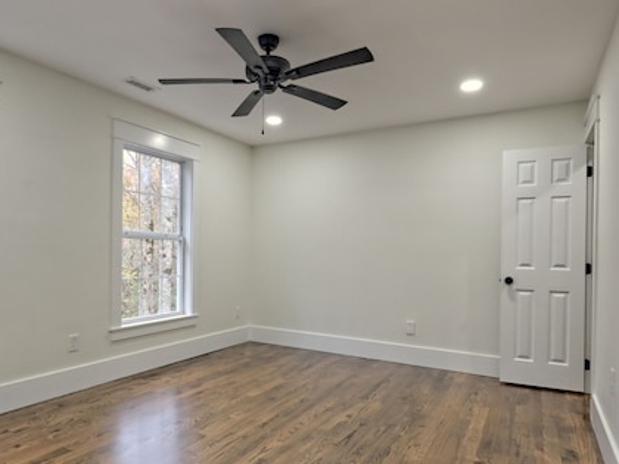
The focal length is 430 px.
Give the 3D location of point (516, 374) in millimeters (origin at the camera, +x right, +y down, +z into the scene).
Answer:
(1791, 1255, 3832)

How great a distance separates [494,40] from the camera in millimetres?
2901

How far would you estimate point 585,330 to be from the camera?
12.0 ft

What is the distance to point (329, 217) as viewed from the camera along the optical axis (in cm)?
505

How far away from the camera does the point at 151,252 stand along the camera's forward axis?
423cm

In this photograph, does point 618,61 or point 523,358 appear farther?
point 523,358

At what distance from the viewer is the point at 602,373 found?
2.71m

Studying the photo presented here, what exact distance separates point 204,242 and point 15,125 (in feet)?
7.23

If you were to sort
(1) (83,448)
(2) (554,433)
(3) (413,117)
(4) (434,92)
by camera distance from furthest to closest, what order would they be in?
(3) (413,117), (4) (434,92), (2) (554,433), (1) (83,448)

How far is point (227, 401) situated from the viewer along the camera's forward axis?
3175 millimetres

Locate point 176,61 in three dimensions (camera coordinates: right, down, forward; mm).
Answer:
(-964, -1218, 3078)

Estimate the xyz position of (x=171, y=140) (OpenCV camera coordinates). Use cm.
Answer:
(-140, -92, 429)

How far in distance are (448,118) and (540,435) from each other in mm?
2944

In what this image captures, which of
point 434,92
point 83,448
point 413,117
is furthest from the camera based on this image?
point 413,117

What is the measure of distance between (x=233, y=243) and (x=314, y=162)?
1.38 metres

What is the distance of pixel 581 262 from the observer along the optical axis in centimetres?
368

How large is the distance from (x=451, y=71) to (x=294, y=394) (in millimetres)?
2766

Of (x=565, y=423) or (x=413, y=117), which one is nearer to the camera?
(x=565, y=423)

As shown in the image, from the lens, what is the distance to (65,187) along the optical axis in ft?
10.8

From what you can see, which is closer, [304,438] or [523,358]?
[304,438]

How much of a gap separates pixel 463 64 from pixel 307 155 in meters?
2.29

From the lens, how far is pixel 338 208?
5.00 metres

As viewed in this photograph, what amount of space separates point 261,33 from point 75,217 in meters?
2.05
